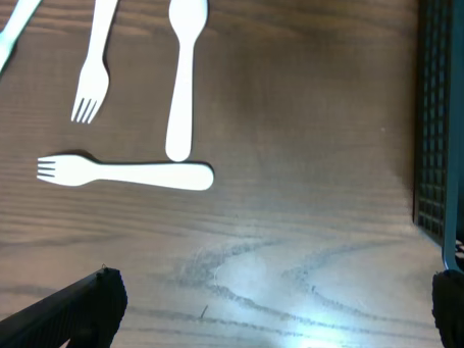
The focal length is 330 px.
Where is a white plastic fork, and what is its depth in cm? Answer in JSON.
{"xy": [65, 169], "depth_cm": 29.5}
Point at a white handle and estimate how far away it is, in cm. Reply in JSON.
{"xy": [186, 176], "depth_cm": 29.5}
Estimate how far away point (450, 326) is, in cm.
8.5
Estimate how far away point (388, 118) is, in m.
0.29
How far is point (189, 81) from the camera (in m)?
0.29
